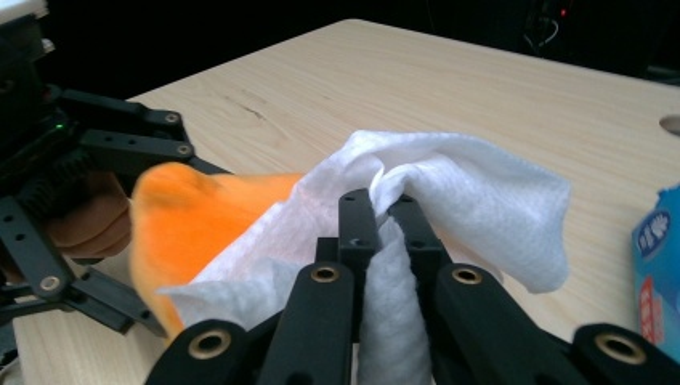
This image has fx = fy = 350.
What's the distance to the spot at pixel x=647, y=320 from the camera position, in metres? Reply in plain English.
The estimated depth of the spot at pixel x=647, y=320 from the camera is 0.17 metres.
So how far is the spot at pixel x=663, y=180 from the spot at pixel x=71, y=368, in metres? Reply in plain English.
The real-world distance between the spot at pixel x=663, y=180 and the spot at pixel x=71, y=368 is approximately 0.44 metres.
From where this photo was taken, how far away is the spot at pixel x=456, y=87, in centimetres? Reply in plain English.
The spot at pixel x=456, y=87 is at a depth of 43 centimetres.
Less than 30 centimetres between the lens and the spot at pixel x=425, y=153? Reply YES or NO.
YES
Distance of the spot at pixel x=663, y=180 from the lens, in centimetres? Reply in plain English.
The camera sees the spot at pixel x=663, y=180 at a depth of 28 centimetres.
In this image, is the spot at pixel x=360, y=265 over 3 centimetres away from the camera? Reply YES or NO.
YES
